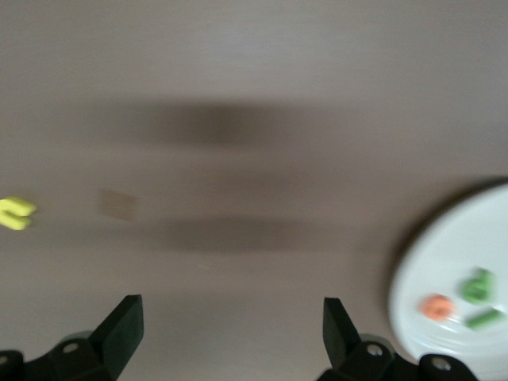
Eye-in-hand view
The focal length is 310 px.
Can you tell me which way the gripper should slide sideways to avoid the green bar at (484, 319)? Left.
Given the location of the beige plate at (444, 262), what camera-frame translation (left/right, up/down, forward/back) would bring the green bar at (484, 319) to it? 0.049 m to the left, 0.058 m up and 0.018 m back.
